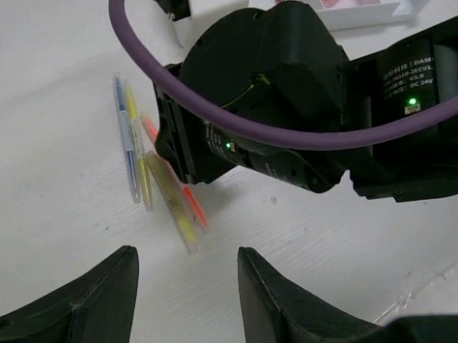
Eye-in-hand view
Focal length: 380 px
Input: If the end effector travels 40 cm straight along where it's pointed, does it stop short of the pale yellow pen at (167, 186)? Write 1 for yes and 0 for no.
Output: 0
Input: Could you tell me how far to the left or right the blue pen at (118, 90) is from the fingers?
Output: left by 8.4 cm
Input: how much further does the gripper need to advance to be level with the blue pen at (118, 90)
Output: 28.3 cm
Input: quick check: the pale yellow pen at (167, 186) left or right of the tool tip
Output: left
